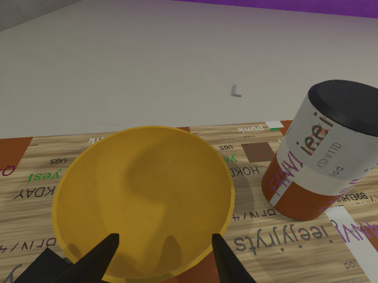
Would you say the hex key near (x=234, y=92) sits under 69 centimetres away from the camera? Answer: yes
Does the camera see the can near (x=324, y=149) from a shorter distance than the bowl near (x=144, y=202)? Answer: yes
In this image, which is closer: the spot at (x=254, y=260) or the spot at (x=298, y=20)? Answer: the spot at (x=254, y=260)
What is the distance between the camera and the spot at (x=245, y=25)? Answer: 68.8 centimetres
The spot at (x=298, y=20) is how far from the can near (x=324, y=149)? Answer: 86.0 centimetres
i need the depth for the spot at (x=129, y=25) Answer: 62.4 centimetres
